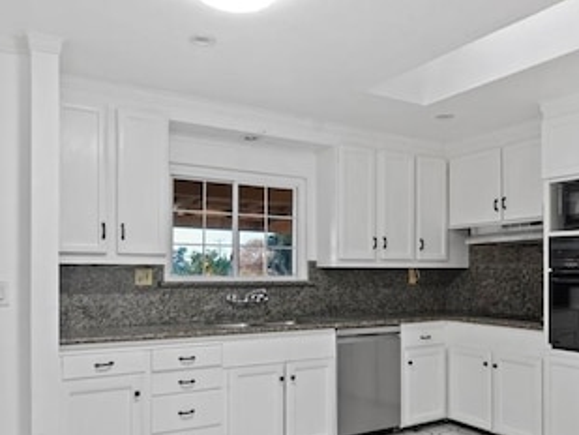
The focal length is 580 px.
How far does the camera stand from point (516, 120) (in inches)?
166

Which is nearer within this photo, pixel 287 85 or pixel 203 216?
pixel 287 85

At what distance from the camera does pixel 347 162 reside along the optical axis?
4.58m

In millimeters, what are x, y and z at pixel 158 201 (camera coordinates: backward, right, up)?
(-3777, -826, 95)

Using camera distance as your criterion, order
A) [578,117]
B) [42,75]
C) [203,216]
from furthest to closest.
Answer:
[203,216]
[578,117]
[42,75]

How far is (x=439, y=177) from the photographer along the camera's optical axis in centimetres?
498

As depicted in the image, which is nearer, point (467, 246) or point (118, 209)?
point (118, 209)

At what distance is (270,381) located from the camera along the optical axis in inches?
149

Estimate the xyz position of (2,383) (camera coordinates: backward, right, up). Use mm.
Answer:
(-2888, -1388, -813)

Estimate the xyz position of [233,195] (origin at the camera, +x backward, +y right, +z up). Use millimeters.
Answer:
(-4559, -425, 160)

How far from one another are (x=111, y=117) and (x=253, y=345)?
65.9 inches

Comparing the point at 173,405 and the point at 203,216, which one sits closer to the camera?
the point at 173,405

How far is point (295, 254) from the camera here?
4.78 metres

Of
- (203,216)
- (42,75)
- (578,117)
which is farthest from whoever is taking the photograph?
(203,216)

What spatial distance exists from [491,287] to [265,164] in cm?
218

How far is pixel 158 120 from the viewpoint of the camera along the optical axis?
3803mm

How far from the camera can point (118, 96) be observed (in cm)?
368

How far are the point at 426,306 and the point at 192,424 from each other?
255 cm

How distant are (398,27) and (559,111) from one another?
1.57m

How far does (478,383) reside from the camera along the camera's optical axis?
13.7 ft

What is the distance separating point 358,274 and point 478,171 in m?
1.31

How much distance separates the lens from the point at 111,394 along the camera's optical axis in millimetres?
3268

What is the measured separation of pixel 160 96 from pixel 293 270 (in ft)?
5.75
